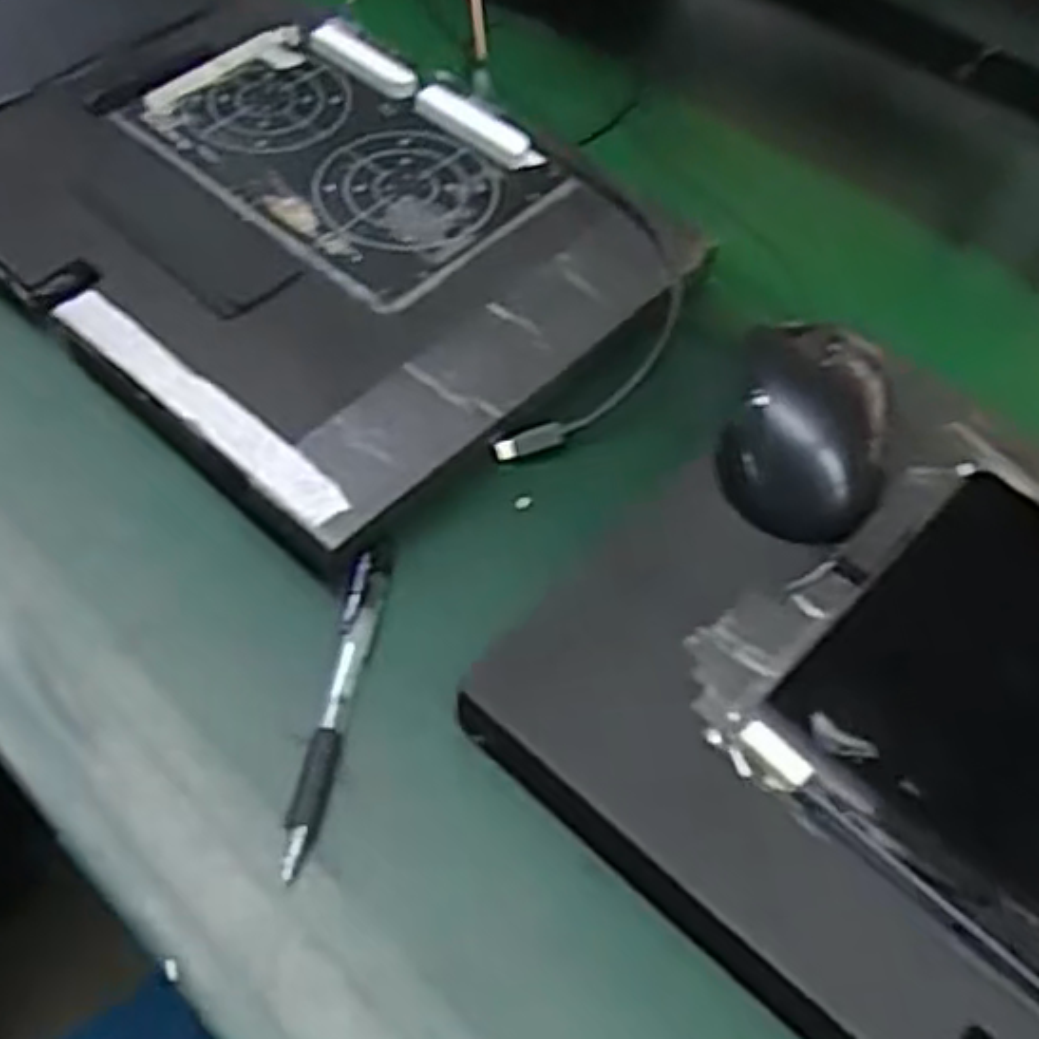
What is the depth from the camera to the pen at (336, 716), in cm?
45.1
